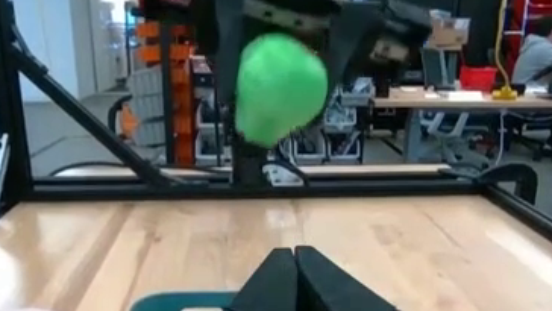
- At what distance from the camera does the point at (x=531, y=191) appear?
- Depth: 0.8m.
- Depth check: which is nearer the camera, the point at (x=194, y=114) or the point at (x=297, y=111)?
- The point at (x=297, y=111), it seems.
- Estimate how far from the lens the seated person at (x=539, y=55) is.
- 2.7m, roughly.
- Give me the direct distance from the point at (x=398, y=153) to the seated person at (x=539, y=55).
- 1.0m or so.
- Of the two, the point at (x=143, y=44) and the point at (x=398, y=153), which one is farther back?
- The farther one is the point at (x=398, y=153).
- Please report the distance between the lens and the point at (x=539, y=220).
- I'd say 0.6m.
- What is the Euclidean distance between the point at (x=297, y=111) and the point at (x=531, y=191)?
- 0.7m
